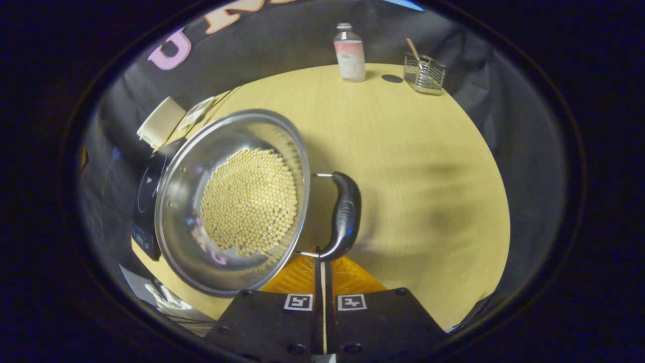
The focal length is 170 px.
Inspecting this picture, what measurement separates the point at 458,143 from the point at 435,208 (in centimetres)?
15.4

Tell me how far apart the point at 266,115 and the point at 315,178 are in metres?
0.120

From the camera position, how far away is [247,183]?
22.9cm

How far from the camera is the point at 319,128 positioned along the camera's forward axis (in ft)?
0.854

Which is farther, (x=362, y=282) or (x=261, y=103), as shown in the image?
(x=261, y=103)

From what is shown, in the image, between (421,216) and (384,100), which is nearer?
(421,216)

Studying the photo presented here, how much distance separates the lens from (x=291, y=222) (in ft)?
0.613

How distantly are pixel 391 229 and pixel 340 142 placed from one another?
15.9 centimetres

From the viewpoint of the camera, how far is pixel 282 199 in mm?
205

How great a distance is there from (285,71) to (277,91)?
173 millimetres

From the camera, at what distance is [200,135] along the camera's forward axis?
20.7cm

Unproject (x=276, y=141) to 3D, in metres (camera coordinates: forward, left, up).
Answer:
(0.215, 0.066, 0.070)

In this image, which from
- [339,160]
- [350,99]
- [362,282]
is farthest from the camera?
[350,99]

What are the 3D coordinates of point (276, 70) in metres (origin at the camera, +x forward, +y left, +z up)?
(0.408, 0.161, 0.450)

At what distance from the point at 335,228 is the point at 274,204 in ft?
0.375

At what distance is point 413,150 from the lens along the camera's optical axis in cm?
21.2

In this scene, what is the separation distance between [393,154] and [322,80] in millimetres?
312

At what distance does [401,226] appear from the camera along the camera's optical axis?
0.171 meters

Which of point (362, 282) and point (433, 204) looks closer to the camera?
point (362, 282)

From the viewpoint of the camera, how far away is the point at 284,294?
6.4 centimetres

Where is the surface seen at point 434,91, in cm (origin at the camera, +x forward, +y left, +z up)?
(24.6, -25.8, 25.0)

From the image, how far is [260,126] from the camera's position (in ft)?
0.687

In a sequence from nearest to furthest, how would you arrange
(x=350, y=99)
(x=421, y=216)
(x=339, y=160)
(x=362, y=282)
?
(x=362, y=282), (x=421, y=216), (x=339, y=160), (x=350, y=99)
